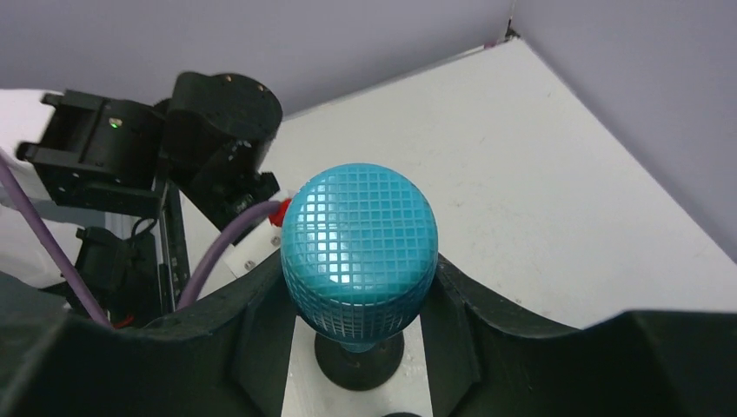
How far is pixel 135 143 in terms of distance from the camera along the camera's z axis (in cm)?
27.1

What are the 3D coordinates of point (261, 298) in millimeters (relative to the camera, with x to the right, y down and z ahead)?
(-27, 23, 96)

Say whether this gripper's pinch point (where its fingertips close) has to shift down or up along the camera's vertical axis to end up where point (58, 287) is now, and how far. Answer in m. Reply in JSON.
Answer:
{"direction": "down", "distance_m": 0.072}

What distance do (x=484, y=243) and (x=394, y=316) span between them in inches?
18.64

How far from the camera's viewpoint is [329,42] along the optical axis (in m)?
0.658

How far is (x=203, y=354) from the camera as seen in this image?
63mm

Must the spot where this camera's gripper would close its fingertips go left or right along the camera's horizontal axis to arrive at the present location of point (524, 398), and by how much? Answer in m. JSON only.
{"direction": "right", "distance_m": 0.028}

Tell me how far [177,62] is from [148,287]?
0.350 m

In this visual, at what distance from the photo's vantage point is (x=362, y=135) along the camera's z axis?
665 millimetres

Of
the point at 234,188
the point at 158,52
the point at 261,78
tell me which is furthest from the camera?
the point at 261,78

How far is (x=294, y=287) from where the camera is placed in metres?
0.099

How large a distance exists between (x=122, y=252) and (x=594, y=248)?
0.627m

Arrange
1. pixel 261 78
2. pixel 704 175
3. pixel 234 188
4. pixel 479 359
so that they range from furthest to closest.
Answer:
pixel 261 78 > pixel 704 175 > pixel 234 188 > pixel 479 359

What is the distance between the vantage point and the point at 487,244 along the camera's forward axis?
0.539m

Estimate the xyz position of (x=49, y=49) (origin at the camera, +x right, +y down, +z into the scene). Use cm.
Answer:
(-43.8, -22.0, 51.7)

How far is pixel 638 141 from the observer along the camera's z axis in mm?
578

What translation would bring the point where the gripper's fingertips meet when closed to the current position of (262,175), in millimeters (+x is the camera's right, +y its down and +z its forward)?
(-80, -44, 151)

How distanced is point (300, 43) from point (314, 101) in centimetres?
12.9

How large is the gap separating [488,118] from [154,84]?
0.561 m

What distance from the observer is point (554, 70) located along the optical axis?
0.693m

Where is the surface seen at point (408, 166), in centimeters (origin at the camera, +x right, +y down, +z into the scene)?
(7.1, -6.8, 62.1)

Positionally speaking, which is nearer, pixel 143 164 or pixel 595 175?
pixel 143 164

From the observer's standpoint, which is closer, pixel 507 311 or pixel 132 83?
pixel 507 311

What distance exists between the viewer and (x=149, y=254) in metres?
0.580

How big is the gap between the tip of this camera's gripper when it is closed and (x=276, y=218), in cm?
9.2

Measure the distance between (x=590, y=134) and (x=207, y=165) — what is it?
1.972ft

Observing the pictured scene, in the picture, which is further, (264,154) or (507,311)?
(264,154)
